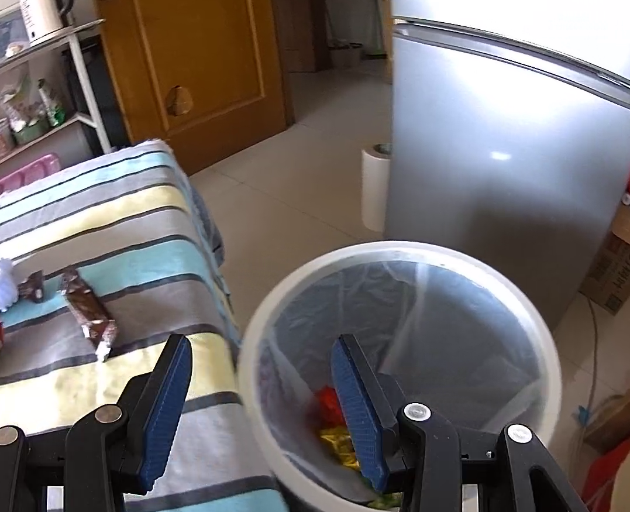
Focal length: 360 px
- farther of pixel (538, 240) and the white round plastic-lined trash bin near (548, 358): pixel (538, 240)
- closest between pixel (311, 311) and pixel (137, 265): pixel (137, 265)
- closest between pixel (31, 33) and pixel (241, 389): pixel (241, 389)
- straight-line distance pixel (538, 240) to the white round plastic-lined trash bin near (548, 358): 44 centimeters
